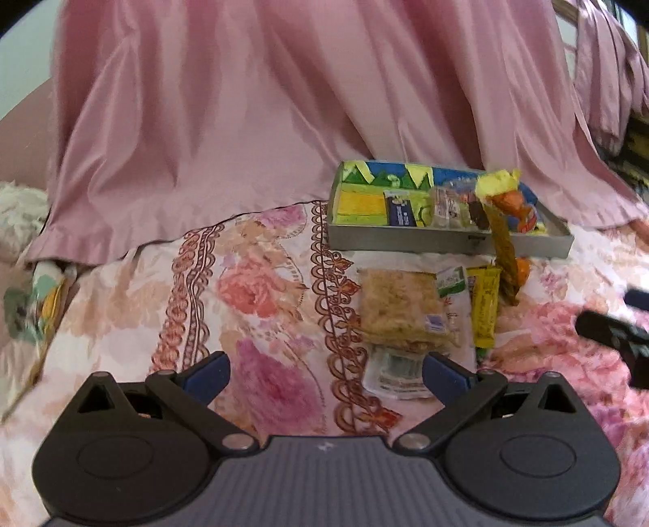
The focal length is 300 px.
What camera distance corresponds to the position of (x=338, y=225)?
0.354 meters

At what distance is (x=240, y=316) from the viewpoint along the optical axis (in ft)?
0.931

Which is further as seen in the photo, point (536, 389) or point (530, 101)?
point (530, 101)

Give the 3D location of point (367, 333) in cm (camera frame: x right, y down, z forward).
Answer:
(3.3, 4.1, 23.8)

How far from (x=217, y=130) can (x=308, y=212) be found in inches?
9.91

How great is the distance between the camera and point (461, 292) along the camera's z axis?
28.0 centimetres

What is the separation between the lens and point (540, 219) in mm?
399

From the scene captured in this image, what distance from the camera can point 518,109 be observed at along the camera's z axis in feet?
1.495

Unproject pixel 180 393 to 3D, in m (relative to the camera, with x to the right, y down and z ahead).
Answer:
(-0.045, 0.035, 0.081)

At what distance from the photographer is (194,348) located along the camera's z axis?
262 mm

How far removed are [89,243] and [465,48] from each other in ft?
2.295

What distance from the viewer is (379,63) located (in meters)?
0.422

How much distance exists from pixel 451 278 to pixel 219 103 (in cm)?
49.4

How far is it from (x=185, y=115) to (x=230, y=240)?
276mm

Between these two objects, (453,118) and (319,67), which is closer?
(319,67)

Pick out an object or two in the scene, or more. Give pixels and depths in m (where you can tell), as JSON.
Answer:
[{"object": "clear cracker pack", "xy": [399, 308]}, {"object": "grey tray", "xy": [406, 241], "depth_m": 0.355}, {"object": "yellow-green bar", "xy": [482, 308], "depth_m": 0.258}, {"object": "long orange-yellow packet", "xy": [505, 247], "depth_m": 0.281}]

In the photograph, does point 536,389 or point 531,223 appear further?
point 531,223

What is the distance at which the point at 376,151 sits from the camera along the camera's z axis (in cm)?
52.2
